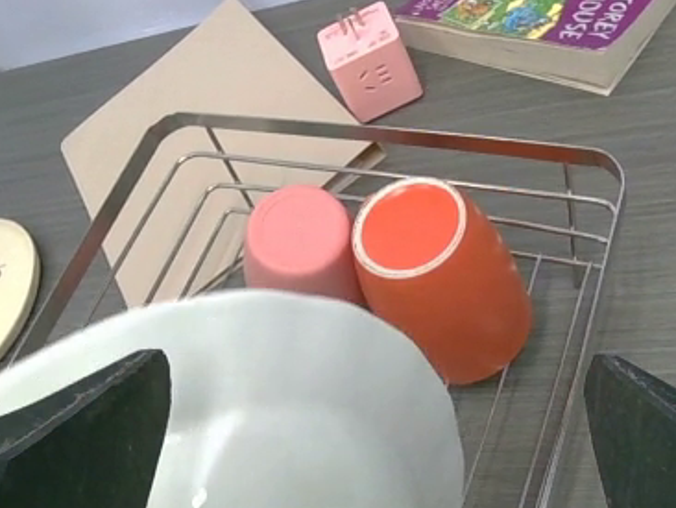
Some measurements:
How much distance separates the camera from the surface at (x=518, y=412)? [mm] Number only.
403
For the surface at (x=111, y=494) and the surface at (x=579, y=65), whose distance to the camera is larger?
surface at (x=579, y=65)
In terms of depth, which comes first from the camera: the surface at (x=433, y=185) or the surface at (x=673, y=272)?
surface at (x=433, y=185)
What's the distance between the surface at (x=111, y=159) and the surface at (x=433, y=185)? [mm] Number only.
443
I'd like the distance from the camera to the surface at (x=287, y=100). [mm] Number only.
629
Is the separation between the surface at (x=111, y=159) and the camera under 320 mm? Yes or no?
No.
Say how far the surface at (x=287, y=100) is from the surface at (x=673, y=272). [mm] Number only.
353
